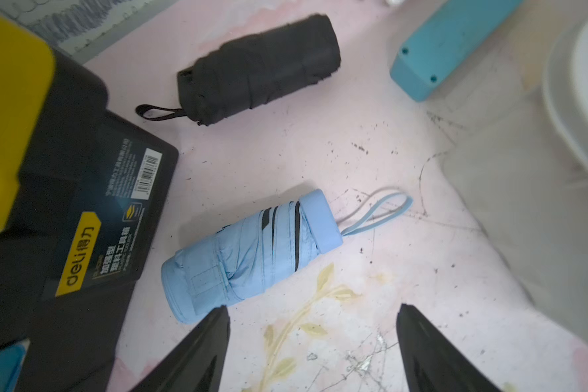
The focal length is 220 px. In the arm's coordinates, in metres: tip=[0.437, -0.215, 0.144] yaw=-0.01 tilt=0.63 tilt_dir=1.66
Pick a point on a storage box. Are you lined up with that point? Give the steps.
Storage box: at (575, 89)
Where the gripper would land if it went straight down: (323, 270)
Offset right in the image ≈ 0.097 m
Offset up in the image ≈ 0.082 m
Image right, in the arm's axes = (cos(yaw), sin(yaw)) = (cos(-0.01), sin(-0.01)) = (1.000, -0.010)
Image up, in the arm's axes = (-sin(yaw), cos(yaw)) = (0.010, 1.000)
Move = offset right · image right + offset up · image up = 0.097 · (1.000, -0.010) + 0.082 · (0.010, 1.000) = (0.098, 0.081) m
New position = tip + move = (0.437, -0.215) + (0.098, 0.081) = (0.535, -0.134) m
Distance to move = √(0.098² + 0.081²) = 0.127 m
Lined up (within 0.02 m)? 0.127 ≥ 0.02, so no
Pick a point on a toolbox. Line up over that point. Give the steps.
Toolbox: at (69, 206)
Where the gripper would land if it went straight down: (323, 270)
Offset right in the image ≈ -0.152 m
Offset up in the image ≈ 0.049 m
Image right, in the arm's axes = (cos(yaw), sin(yaw)) = (cos(-0.01), sin(-0.01)) = (1.000, -0.010)
Image up, in the arm's axes = (-sin(yaw), cos(yaw)) = (0.010, 1.000)
Move = offset right · image right + offset up · image up = -0.152 · (1.000, -0.010) + 0.049 · (0.010, 1.000) = (-0.152, 0.051) m
New position = tip + move = (0.437, -0.215) + (-0.152, 0.051) = (0.285, -0.164) m
Distance to move = √((-0.152)² + 0.051²) = 0.160 m
Already lined up (within 0.02 m)? 0.160 ≥ 0.02, so no
